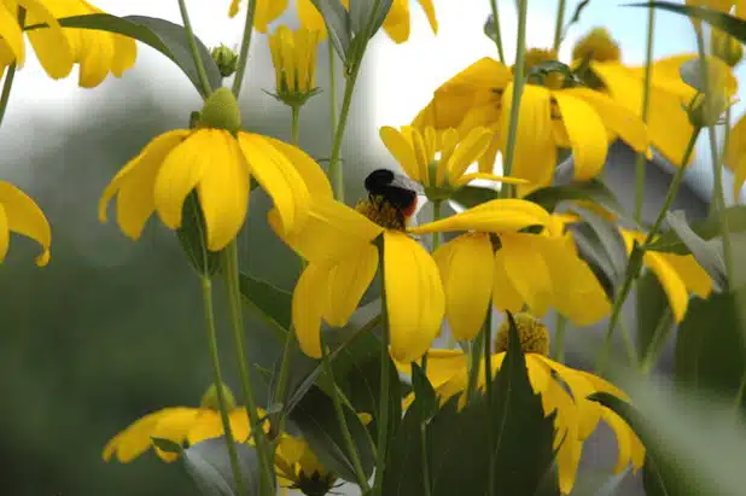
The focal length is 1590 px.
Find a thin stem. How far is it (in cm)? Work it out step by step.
Position in the image: (647, 240)
Endpoints: (596, 371), (698, 127)
Span in the image = sqrt((698 - 596)^2 + (371 - 127)^2) = 264 px
Real span: about 9.9 cm
Depth = focal length * real span / span in the image = 1590 * 9.9 / 264 = 59.6 cm
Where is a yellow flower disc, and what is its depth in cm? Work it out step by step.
Position in the image: (526, 336)
Endpoints: (497, 332), (548, 338)
Span in the image = sqrt((548 - 497)^2 + (338 - 332)^2) = 51 px
Real span: about 2.1 cm
Depth = focal length * real span / span in the image = 1590 * 2.1 / 51 = 65.5 cm
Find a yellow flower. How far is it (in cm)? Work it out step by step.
Position in the image: (534, 122)
Endpoints: (432, 100), (647, 144)
Span in the image = sqrt((647 - 432)^2 + (144 - 100)^2) = 219 px
Real span: about 8.1 cm
Depth = focal length * real span / span in the image = 1590 * 8.1 / 219 = 58.8 cm
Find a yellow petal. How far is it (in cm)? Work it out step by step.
Position in the image: (490, 217)
Endpoints: (409, 228), (548, 213)
Span in the image = sqrt((548 - 409)^2 + (228 - 213)^2) = 140 px
Real span: about 4.2 cm
Depth = focal length * real span / span in the image = 1590 * 4.2 / 140 = 47.7 cm
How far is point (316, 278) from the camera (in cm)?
49.7
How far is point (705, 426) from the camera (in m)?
0.322
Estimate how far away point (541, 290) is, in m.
0.498
